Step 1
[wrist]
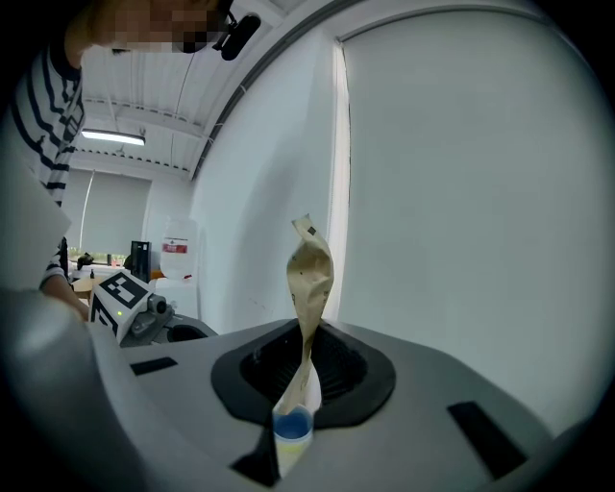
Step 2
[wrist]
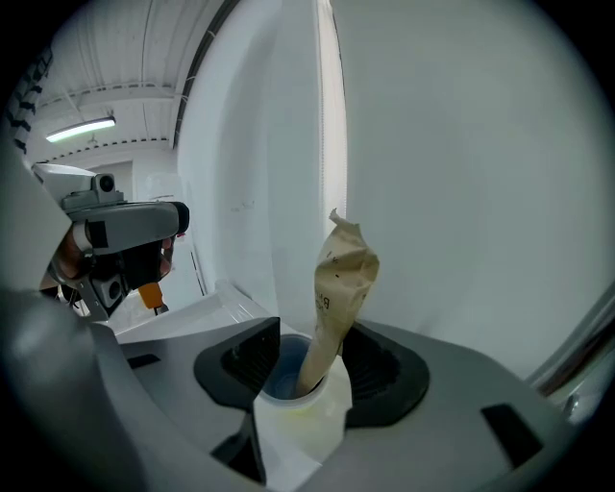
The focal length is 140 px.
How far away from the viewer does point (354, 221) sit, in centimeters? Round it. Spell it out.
Twenty-seven centimetres.
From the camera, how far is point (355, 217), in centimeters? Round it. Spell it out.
Twenty-seven centimetres.
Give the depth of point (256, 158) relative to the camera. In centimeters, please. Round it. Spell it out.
Nineteen centimetres.
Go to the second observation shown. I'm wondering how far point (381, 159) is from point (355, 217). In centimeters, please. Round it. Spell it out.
Eleven centimetres.
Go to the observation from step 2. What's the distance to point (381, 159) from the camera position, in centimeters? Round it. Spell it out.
Twenty-one centimetres.
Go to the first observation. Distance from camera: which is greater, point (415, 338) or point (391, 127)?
Point (391, 127).
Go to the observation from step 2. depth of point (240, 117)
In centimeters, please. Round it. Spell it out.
Twenty-one centimetres.
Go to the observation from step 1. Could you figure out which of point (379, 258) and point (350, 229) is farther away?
Point (350, 229).
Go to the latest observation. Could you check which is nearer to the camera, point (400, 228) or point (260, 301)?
Point (400, 228).
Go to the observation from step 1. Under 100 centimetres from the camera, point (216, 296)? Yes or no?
Yes.
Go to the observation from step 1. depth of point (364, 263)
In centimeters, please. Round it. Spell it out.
Thirty-three centimetres.
